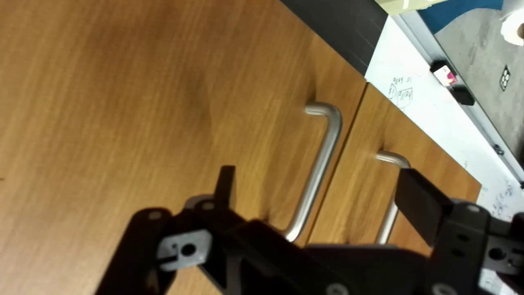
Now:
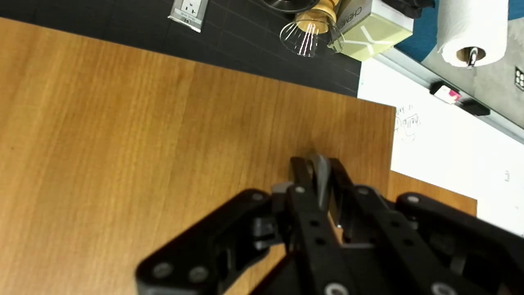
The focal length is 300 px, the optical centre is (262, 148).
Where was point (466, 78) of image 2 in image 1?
[463, 64]
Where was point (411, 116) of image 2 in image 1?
[407, 89]
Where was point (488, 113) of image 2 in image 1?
[472, 103]
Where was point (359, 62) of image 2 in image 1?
[386, 14]
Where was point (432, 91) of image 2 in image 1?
[432, 69]
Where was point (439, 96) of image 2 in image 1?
[437, 76]
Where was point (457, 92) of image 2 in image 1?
[454, 76]
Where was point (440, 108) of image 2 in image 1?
[433, 88]
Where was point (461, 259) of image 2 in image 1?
on the gripper
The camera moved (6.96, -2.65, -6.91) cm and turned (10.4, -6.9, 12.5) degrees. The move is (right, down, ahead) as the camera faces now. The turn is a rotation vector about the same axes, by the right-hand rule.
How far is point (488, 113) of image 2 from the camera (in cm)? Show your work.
Match in image 1: (472, 103)
Lens distortion: small
Without the rotation = (472, 103) rotated by (-10.4, 6.9, -12.5) degrees = (514, 104)
Disparity in x = 514 − 488 = 26 px
Pixels from centre = 514 − 262 = 252 px
Depth = (focal length × move right − pixels from centre × move ahead) / disparity = (300 × 6.96 − 252 × (-6.91)) / 26 = (2088 − (-1741.32)) / 26 = 3829.32 / 26 = 147.3 cm
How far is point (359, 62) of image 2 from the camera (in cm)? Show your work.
Match in image 1: (386, 14)
Lens distortion: small
Without the rotation = (386, 14) rotated by (-10.4, 6.9, -12.5) degrees = (394, 43)
Disparity in x = 394 − 359 = 35 px
Pixels from centre = 394 − 262 = 132 px
Depth = (focal length × move right − pixels from centre × move ahead) / disparity = (300 × 6.96 − 132 × (-6.91)) / 35 = (2088 − (-912.12)) / 35 = 3000.12 / 35 = 85.7 cm
